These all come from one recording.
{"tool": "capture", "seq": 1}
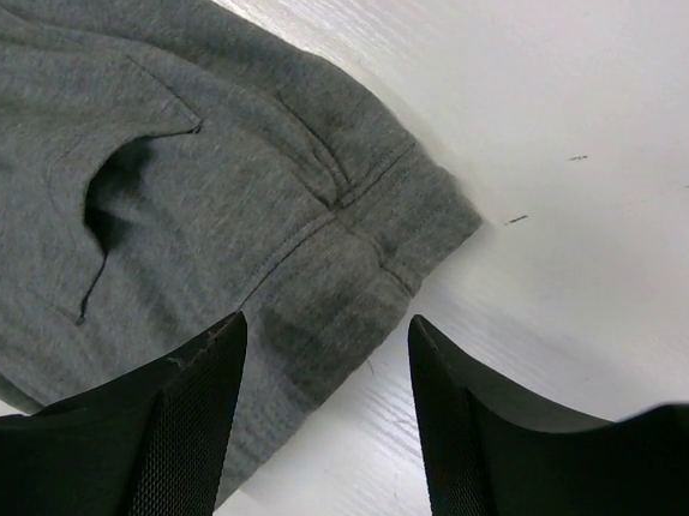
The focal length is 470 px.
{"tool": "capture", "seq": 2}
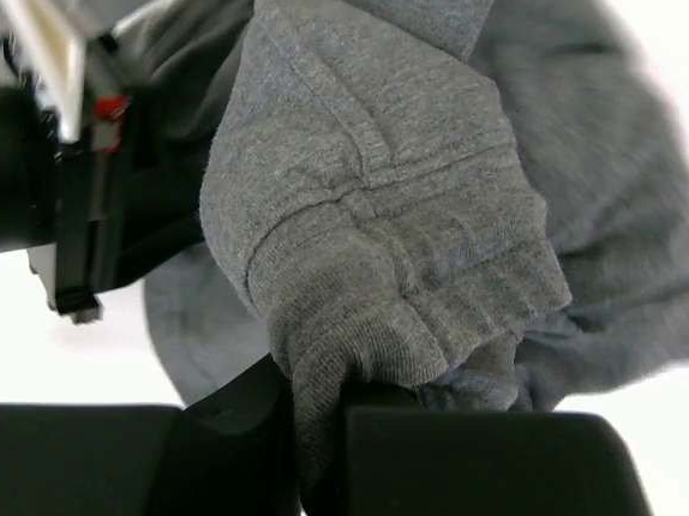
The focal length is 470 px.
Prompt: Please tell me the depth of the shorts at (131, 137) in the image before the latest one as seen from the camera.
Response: 7.3 inches

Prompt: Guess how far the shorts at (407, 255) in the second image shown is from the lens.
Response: 4.4 inches

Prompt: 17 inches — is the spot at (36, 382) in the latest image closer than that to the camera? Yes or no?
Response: yes

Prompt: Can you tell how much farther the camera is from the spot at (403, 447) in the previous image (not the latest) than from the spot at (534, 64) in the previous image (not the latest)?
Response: 1.7 inches

